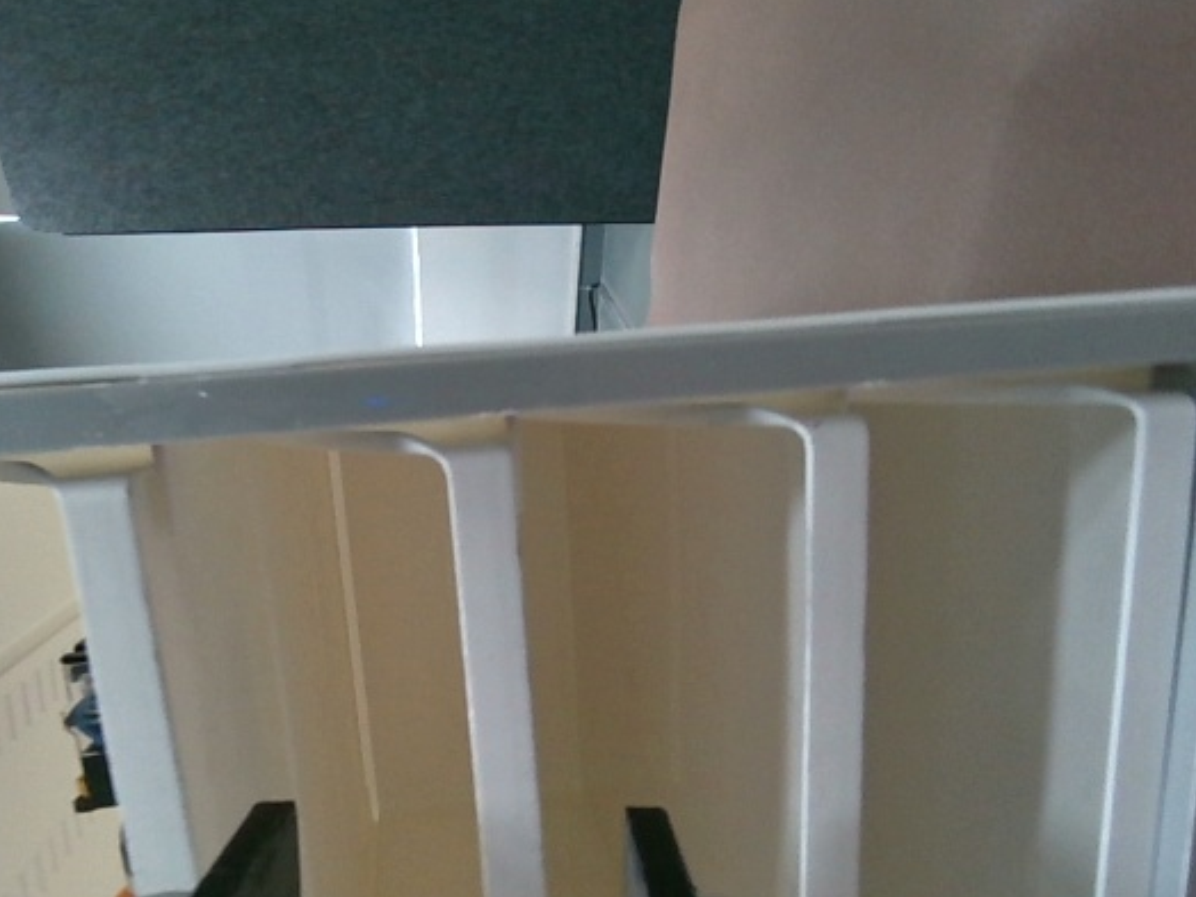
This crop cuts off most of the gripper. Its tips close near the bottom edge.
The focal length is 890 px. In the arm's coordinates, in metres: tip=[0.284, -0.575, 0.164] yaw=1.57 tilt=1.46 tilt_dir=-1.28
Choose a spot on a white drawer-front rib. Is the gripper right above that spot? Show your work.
White drawer-front rib: pixel (485, 740)
Where the gripper would land: (1190, 798)
Error right in the picture ≈ -0.013 m
Error up in the picture ≈ 0.021 m
Picture right, in the arm's axes = (cos(yaw), sin(yaw)) = (cos(1.57), sin(1.57)) = (0.001, 1.000)
Picture up, in the arm's axes = (-sin(yaw), cos(yaw)) = (-1.000, 0.001)
Move = error right × picture right + error up × picture up = -0.013 × (0.001, 1.000) + 0.021 × (-1.000, 0.001) = (-0.021, -0.013) m
New position = tip + move = (0.284, -0.575) + (-0.021, -0.013) = (0.263, -0.588) m
Length of the move = √((-0.021)² + (-0.013)²) = 0.025 m
Lined up (within 0.02 m)? 0.025 ≥ 0.02, so no
